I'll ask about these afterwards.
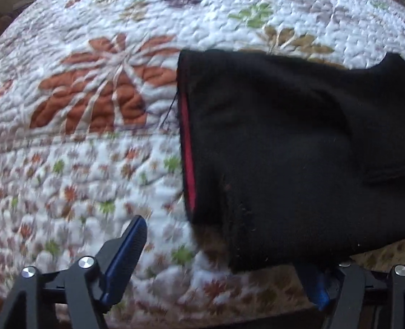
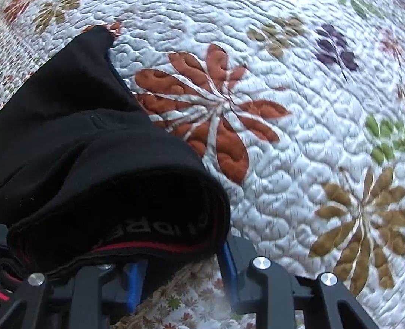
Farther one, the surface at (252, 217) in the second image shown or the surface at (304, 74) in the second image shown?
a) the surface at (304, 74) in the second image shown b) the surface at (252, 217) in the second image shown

a) the surface at (304, 74) in the second image shown

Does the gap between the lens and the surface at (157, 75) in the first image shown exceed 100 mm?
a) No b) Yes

b) Yes

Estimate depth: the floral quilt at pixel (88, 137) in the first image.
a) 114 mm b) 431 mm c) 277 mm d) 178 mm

d) 178 mm

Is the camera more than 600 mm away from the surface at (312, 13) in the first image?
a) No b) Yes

a) No

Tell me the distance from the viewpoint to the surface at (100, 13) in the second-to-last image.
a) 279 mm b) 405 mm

a) 279 mm

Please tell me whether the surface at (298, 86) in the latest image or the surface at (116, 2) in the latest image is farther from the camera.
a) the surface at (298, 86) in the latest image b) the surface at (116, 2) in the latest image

b) the surface at (116, 2) in the latest image

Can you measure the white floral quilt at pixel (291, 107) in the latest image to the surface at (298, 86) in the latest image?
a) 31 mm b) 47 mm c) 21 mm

a) 31 mm

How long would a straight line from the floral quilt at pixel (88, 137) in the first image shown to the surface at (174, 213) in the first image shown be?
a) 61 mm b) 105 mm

b) 105 mm

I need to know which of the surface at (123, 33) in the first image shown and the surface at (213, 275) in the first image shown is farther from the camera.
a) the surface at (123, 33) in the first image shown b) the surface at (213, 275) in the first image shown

a) the surface at (123, 33) in the first image shown

